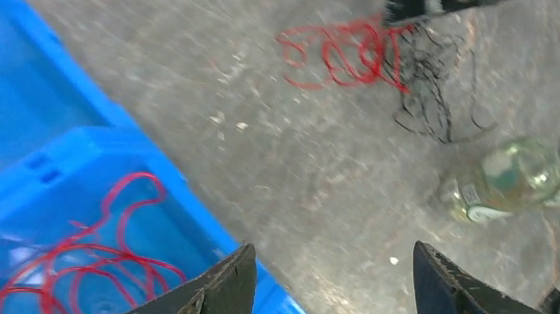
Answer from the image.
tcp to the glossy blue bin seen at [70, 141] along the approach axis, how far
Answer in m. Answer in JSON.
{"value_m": 0.110}

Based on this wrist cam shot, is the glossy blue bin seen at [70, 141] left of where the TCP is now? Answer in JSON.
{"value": true}

